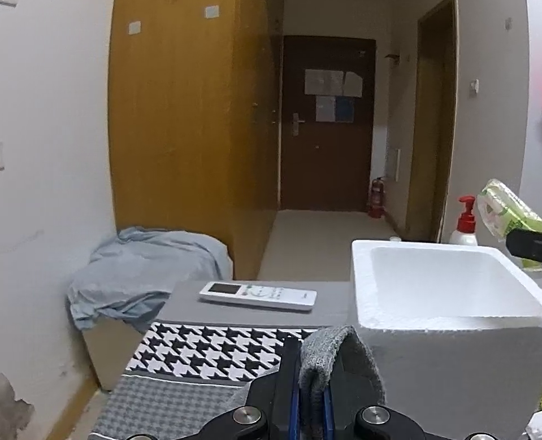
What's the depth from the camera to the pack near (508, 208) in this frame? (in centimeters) About 19.7 centimeters from the camera.
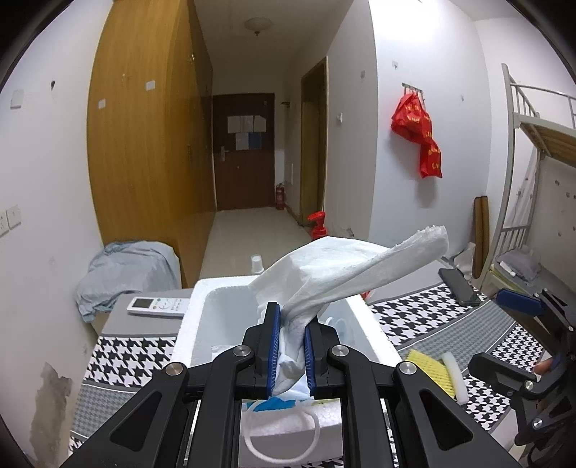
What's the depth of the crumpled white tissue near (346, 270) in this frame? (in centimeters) About 9.6 centimeters from the camera.
